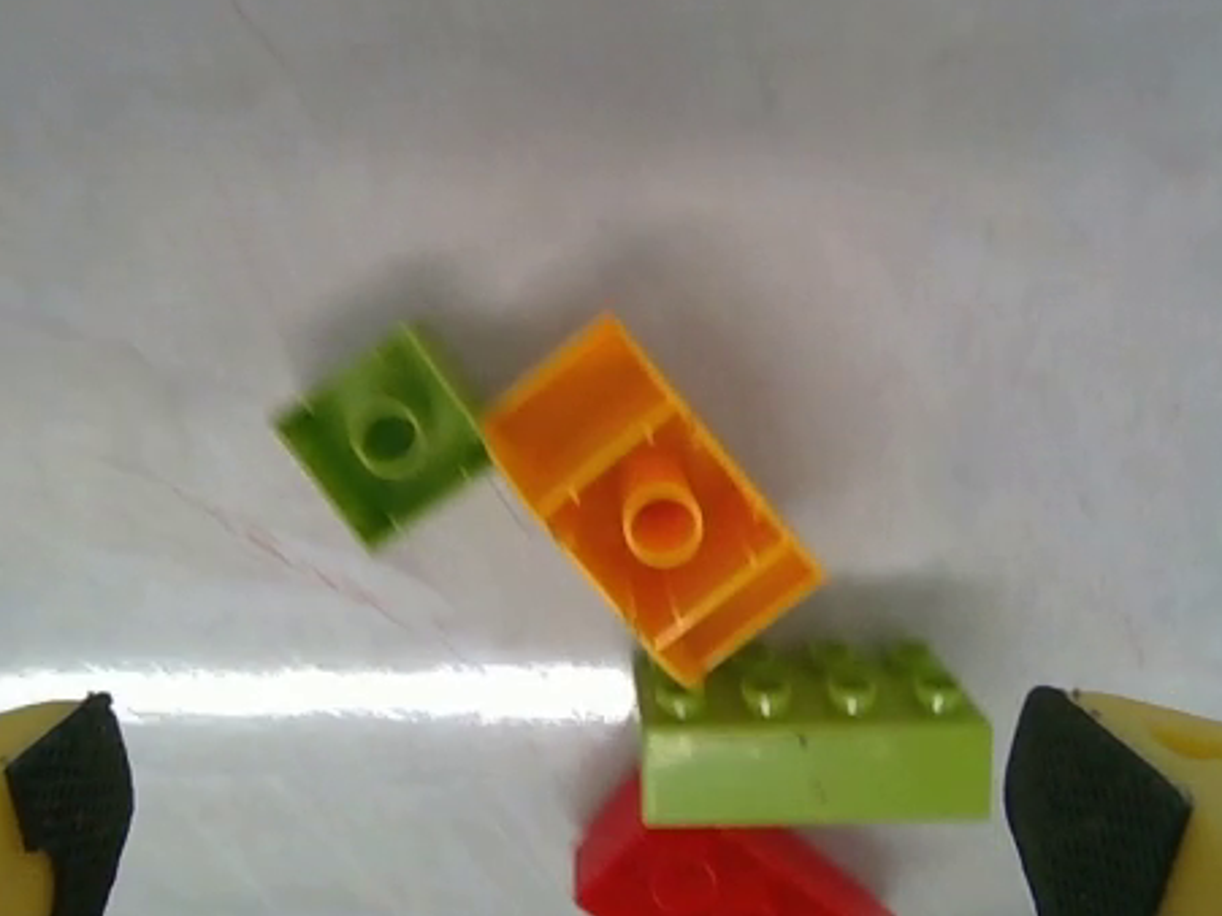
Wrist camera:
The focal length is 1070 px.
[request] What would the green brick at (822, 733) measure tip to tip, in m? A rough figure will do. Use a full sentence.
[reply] At its longest, the green brick at (822, 733) measures roughly 0.06 meters.
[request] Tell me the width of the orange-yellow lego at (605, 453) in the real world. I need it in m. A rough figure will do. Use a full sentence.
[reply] The true width of the orange-yellow lego at (605, 453) is 0.03 meters.
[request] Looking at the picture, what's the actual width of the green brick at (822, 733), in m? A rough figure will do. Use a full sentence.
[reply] The green brick at (822, 733) measures 0.04 meters across.
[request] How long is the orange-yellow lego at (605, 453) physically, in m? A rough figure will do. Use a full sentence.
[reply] The real-world length of the orange-yellow lego at (605, 453) comes to approximately 0.06 meters.
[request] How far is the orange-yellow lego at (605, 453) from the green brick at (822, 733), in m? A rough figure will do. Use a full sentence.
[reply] In the real scene, the orange-yellow lego at (605, 453) and the green brick at (822, 733) are separated by 0.07 meters, point to point.
